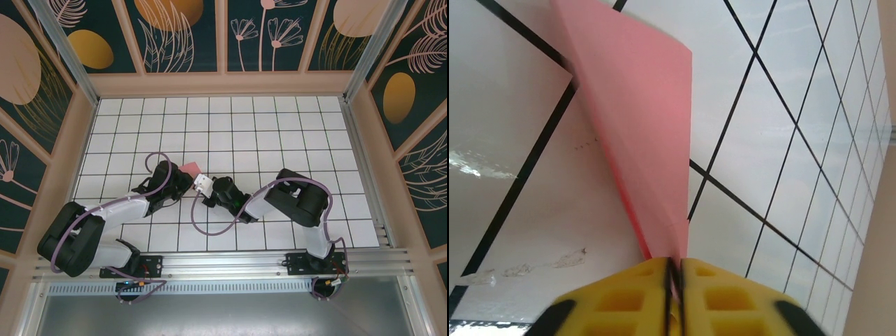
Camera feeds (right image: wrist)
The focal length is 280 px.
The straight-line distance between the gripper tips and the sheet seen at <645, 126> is 2.9in.
